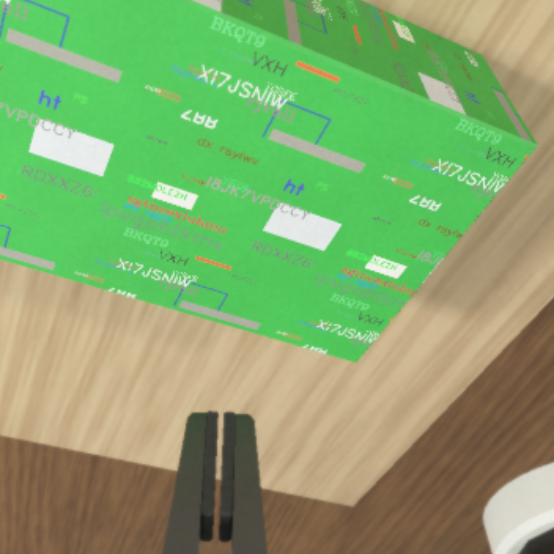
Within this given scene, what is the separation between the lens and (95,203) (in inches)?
5.80

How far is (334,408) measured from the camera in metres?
0.276

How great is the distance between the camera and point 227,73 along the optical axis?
0.419 feet

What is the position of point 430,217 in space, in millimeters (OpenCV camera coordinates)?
(34, -13, 154)

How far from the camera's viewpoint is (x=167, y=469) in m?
0.306

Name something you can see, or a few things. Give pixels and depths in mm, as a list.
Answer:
- box (121, 88): 129 mm

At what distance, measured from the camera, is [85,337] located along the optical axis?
0.242 metres

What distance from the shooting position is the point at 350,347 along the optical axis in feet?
0.601

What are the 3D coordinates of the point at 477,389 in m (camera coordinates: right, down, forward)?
(0.078, 0.044, 0.275)

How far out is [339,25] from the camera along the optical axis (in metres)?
0.143

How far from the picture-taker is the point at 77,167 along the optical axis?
0.141m
